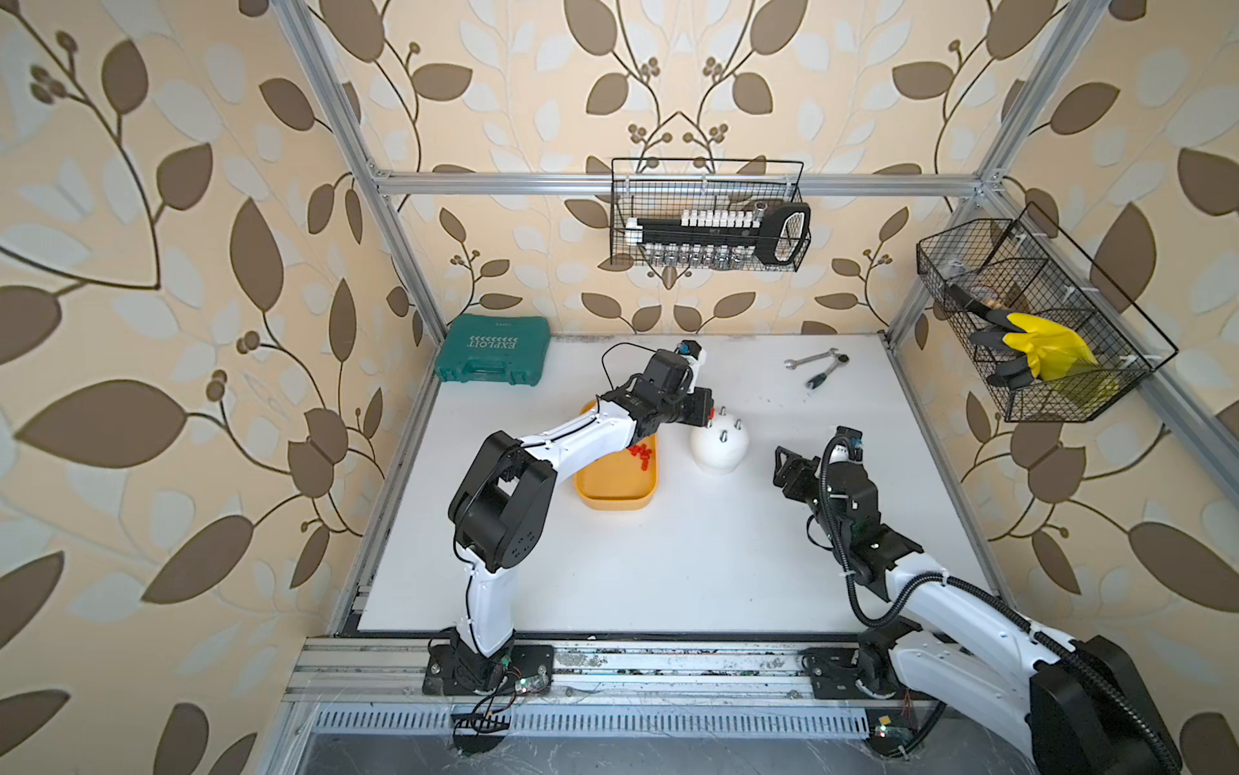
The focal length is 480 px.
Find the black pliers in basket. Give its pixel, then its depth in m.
(1014, 371), 0.650 m
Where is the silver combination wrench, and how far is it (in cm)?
(791, 363), 116.9 cm
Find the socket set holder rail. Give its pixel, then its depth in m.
(774, 232), 0.852 m
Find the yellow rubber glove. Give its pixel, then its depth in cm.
(1050, 350), 69.9 cm
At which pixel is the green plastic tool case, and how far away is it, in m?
(475, 349), 1.139 m
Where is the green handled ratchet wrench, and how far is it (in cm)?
(815, 381), 111.5 cm
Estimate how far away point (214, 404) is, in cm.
61.6
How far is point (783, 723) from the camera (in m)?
0.712
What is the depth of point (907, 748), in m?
0.688
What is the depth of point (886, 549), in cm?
62.0
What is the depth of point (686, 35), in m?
0.768
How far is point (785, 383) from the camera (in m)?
1.152
